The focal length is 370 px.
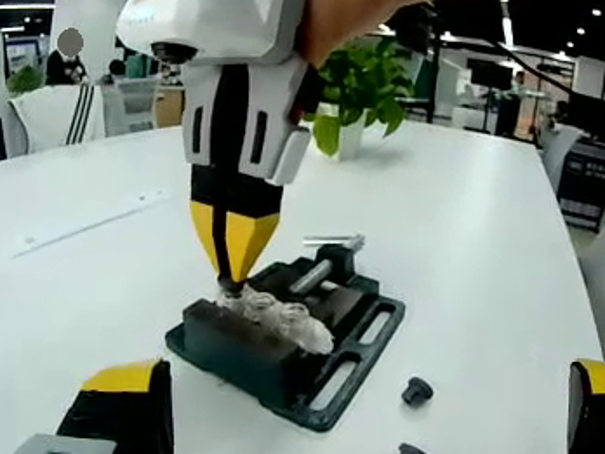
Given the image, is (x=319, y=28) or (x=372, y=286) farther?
(x=372, y=286)

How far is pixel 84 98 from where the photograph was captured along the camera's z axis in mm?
958

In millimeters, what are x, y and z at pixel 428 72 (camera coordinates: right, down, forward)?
(737, -936, 1978)

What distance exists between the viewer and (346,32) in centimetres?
17.5

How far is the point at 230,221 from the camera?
21.0 centimetres

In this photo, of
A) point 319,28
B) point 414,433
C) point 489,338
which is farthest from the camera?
point 489,338

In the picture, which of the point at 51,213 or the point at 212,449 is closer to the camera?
the point at 212,449

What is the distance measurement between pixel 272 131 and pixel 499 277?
32.2 centimetres

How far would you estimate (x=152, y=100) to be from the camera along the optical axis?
3.030 m

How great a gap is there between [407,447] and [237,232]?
0.511 ft

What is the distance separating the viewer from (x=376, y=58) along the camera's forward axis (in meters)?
0.759

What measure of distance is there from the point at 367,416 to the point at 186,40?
0.227 meters

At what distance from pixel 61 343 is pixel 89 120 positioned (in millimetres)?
963

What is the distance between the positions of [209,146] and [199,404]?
6.31 inches

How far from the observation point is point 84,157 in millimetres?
794

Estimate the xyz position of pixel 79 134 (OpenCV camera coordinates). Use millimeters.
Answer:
(-692, -262, 945)

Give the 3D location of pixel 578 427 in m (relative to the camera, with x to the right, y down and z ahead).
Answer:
(0.066, 0.053, 0.063)

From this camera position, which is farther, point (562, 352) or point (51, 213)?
point (51, 213)

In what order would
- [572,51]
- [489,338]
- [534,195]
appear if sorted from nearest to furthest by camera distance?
[489,338] < [534,195] < [572,51]

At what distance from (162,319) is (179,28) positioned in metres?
0.236

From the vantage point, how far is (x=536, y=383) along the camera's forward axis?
8.56 inches

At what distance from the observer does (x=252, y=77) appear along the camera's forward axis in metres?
0.179

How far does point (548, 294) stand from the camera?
0.332m
